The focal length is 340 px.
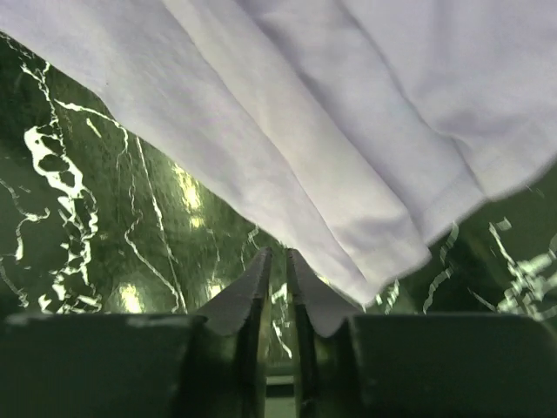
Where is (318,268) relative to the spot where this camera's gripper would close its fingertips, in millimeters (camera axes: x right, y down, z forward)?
(25, 16, 66)

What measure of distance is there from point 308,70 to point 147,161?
0.101 metres

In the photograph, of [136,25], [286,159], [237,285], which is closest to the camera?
[237,285]

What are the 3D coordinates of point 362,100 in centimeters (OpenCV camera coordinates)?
(4.1, -5.7, 17.2)

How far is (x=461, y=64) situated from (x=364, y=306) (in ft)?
0.529

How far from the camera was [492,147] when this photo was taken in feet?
0.569

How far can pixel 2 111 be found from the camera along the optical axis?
0.589ft

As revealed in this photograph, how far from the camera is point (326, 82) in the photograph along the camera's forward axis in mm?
169

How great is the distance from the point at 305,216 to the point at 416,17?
0.113m

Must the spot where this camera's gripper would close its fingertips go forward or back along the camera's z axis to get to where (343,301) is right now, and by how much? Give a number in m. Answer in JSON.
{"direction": "back", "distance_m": 0.059}

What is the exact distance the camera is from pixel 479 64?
0.530ft

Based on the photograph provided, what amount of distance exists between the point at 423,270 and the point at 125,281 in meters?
0.203

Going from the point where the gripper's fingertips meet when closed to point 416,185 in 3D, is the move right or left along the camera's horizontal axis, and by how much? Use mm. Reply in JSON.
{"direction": "right", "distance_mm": 77}

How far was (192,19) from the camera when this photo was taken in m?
0.152

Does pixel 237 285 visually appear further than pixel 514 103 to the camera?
No

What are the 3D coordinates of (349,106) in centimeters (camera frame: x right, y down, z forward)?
(3.4, -5.4, 17.3)

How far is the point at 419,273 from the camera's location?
0.227m

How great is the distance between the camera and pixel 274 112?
17.6 centimetres

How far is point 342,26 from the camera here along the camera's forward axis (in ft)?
0.507

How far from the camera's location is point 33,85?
0.173 meters

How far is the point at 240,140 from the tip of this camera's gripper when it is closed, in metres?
0.070

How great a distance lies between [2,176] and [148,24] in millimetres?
129

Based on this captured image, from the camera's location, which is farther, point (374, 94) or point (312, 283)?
point (374, 94)

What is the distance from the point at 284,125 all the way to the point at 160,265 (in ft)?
0.410

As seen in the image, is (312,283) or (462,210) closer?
(312,283)

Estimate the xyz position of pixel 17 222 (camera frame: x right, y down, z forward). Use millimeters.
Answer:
(-167, 6, 213)

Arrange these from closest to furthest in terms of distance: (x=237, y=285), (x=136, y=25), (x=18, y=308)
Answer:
(x=237, y=285)
(x=136, y=25)
(x=18, y=308)
